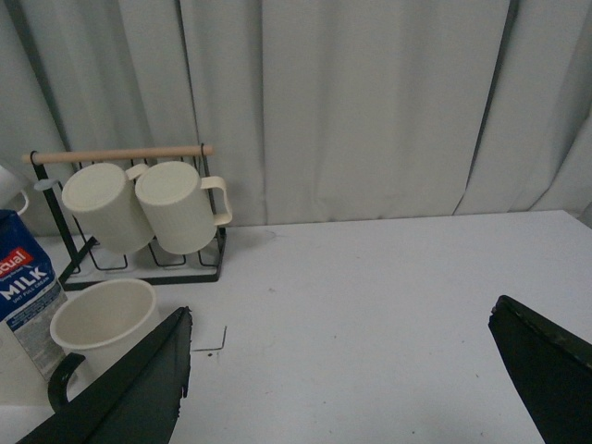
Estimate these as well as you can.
distance from fingertips to the small white cup @ (x=171, y=194):
35.9 cm.
